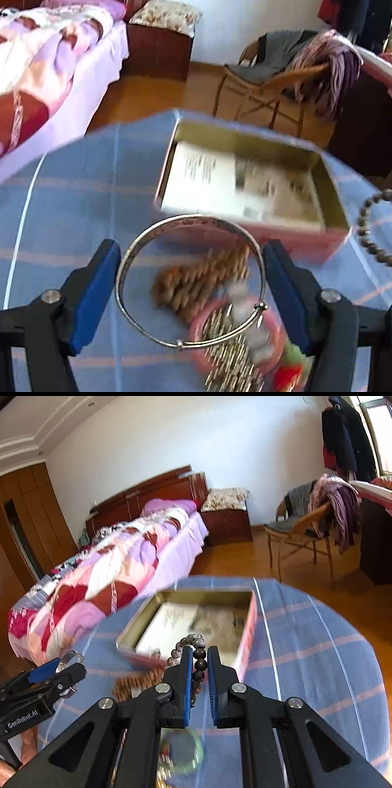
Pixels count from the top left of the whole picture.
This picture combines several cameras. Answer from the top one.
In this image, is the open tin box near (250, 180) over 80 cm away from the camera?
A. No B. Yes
A
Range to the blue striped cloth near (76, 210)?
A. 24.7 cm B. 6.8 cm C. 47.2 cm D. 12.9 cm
A
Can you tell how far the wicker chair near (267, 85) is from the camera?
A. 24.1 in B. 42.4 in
B
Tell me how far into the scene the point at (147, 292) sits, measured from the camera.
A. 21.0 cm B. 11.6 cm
A
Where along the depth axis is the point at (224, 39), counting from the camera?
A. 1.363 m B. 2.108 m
B
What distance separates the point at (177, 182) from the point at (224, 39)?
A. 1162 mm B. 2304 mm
B
